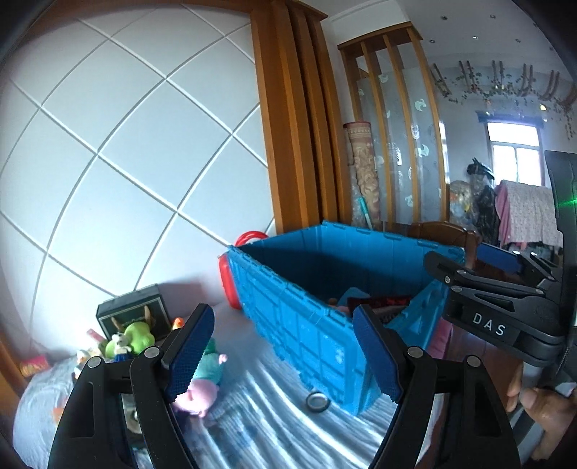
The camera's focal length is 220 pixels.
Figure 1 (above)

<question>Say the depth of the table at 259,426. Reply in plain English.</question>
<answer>Its depth is about 380 mm.</answer>
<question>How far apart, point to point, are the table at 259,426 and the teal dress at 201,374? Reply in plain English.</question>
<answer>~191 mm</answer>
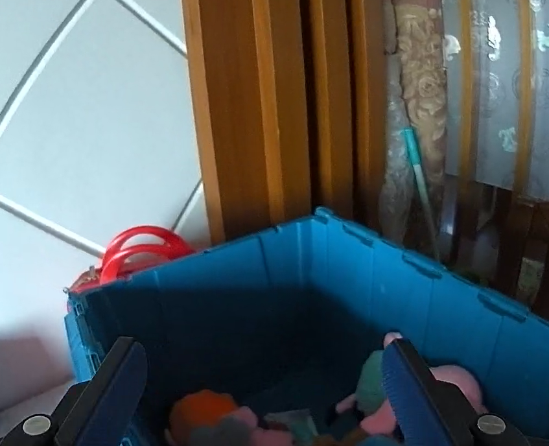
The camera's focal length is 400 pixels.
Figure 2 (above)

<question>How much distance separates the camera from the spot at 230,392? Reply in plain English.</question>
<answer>Roughly 630 mm from the viewpoint.</answer>
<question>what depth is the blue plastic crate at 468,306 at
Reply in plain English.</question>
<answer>The blue plastic crate at 468,306 sits about 413 mm away.</answer>
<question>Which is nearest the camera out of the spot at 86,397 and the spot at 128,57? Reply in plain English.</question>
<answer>Pretty sure it's the spot at 86,397.</answer>
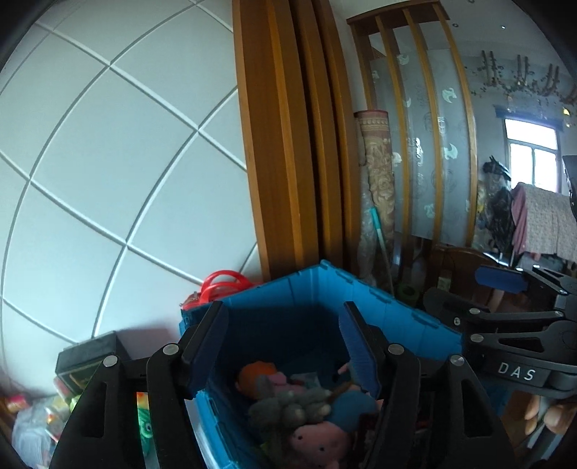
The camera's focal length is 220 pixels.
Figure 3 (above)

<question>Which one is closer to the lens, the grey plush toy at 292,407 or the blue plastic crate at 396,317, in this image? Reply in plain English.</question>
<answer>The grey plush toy.</answer>
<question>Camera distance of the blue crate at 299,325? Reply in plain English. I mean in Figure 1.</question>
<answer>I'd say 354 mm.</answer>
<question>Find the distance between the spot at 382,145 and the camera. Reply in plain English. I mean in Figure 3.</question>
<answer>I'd estimate 963 mm.</answer>
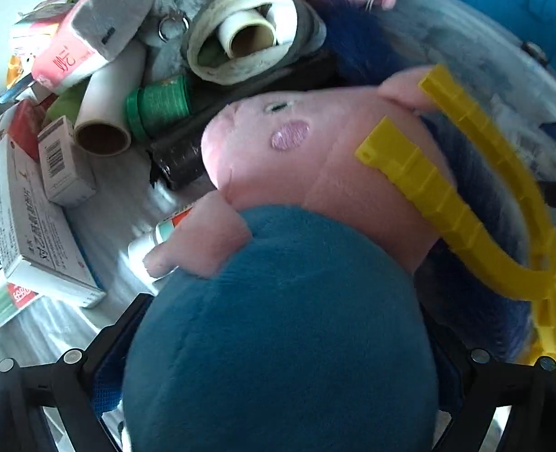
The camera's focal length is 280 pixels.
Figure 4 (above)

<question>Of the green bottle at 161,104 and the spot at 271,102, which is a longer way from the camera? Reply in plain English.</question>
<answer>It's the green bottle at 161,104.</answer>
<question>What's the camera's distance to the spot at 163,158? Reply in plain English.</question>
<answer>Its depth is about 147 mm.</answer>
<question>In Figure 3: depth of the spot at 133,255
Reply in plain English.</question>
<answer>Approximately 578 mm.</answer>
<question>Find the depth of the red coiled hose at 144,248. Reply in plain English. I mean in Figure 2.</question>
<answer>It's roughly 584 mm from the lens.</answer>
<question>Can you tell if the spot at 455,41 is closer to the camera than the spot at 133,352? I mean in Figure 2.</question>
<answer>no</answer>
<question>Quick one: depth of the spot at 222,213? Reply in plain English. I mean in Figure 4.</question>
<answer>That's 81 mm.</answer>
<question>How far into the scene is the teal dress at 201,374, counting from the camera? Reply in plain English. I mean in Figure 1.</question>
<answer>Looks like 460 mm.</answer>
